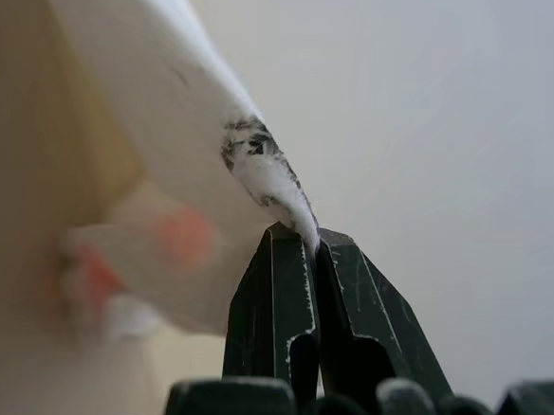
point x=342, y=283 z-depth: 0.066 m
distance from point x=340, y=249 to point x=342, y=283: 0.008 m
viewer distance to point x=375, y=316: 0.061 m
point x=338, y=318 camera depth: 0.063 m
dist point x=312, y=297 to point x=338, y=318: 0.006 m
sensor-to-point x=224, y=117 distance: 0.072 m
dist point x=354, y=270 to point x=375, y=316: 0.010 m
